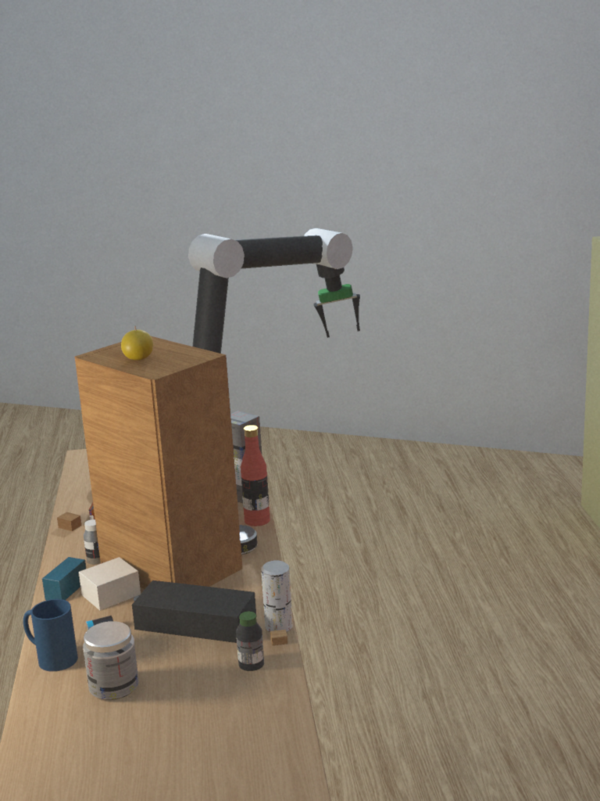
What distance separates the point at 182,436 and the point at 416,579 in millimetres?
2071

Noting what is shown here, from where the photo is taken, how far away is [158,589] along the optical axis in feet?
7.132

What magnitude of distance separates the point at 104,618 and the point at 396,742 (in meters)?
1.328

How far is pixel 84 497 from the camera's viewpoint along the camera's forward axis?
2.733 m

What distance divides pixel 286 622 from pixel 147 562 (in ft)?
1.114

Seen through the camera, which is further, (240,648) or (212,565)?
(212,565)

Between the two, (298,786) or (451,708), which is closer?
(298,786)

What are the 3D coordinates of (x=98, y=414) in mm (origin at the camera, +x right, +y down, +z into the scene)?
(-407, 28, 2224)

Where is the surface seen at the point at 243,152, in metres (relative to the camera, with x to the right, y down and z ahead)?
(-0.260, -1.135, 5.067)

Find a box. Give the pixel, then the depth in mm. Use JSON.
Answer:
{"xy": [191, 610], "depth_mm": 2092}

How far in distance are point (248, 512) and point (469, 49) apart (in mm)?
2770

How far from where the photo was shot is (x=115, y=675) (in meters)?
1.910

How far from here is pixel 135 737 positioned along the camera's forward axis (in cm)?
183.1

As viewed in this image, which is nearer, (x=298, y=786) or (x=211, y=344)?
(x=298, y=786)

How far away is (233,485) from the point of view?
2.281 meters

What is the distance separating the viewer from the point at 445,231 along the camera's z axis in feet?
15.931

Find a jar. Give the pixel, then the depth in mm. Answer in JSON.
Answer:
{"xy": [110, 660], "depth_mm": 1898}

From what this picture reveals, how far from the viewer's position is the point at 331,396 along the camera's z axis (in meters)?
5.334

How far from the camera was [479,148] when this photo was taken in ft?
15.356
